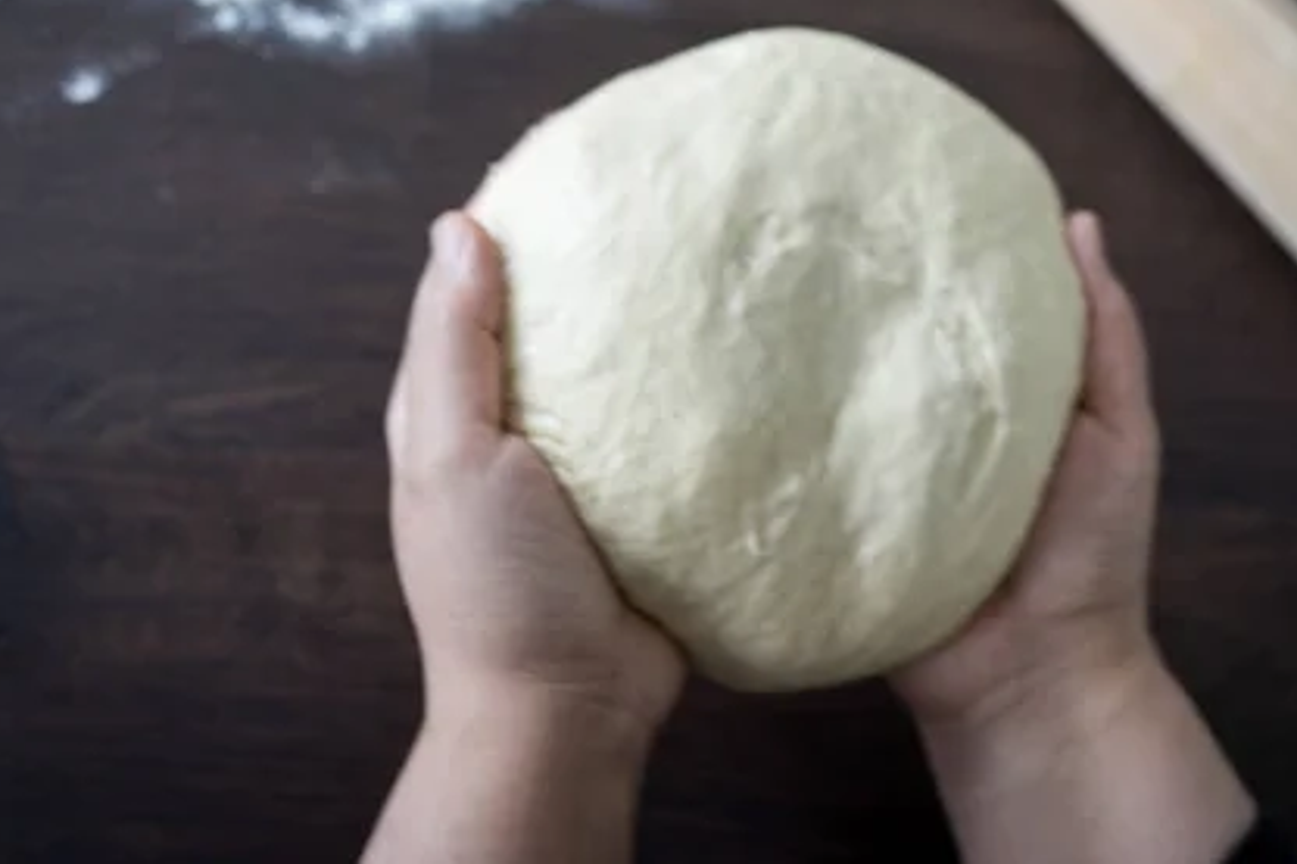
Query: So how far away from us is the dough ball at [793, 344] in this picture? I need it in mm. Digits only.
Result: 633
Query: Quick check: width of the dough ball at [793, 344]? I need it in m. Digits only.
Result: 0.169
